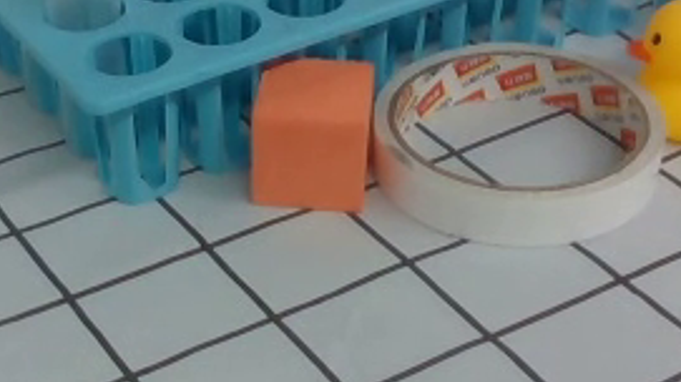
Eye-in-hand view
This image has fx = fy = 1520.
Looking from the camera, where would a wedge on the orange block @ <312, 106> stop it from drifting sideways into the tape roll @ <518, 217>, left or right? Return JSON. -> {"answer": "right"}
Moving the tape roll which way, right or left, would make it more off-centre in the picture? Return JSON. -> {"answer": "right"}
